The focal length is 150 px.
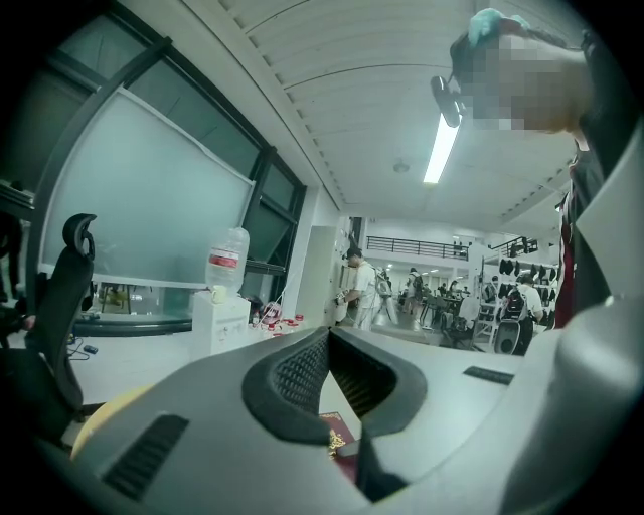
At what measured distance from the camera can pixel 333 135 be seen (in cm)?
169.1

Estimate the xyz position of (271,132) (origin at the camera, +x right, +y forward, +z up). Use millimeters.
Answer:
(-623, 1440, 1438)

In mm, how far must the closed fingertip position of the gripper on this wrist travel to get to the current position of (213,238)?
1079

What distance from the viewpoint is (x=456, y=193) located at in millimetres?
2085

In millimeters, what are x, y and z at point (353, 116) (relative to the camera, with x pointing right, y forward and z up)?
(332, 1352, 1578)

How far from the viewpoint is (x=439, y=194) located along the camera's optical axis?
2.274 m

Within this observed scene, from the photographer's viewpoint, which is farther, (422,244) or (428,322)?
(422,244)

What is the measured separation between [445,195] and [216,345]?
3641 mm

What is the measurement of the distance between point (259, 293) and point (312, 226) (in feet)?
4.512

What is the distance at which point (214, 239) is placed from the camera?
0.869m

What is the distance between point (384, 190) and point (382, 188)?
7.0cm

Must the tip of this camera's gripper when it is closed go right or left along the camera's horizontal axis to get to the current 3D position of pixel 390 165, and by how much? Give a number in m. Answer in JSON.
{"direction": "right", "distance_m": 1.000}

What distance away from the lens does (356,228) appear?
513.8cm

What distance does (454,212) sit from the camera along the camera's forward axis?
260.0cm

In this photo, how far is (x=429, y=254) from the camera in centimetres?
446.5

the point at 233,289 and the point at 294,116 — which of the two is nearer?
the point at 233,289

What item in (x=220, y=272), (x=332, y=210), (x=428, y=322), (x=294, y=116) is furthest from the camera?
(x=428, y=322)

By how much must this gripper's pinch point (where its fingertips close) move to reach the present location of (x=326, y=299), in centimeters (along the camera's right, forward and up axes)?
(2.2, 197.0, -57.4)

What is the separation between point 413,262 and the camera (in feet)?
14.899

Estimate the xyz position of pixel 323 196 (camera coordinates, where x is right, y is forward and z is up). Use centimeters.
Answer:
(-1.7, 265.4, 105.9)

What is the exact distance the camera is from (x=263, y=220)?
1.918m

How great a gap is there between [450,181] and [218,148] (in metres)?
3.178

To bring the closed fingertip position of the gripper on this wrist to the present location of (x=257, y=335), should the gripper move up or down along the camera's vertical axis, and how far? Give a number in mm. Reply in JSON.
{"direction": "down", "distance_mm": 805}

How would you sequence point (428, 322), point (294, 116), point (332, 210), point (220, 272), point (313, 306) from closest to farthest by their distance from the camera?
point (220, 272)
point (294, 116)
point (313, 306)
point (332, 210)
point (428, 322)

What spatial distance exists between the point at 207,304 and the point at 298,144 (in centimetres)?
199.8

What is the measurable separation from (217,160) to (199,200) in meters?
0.436
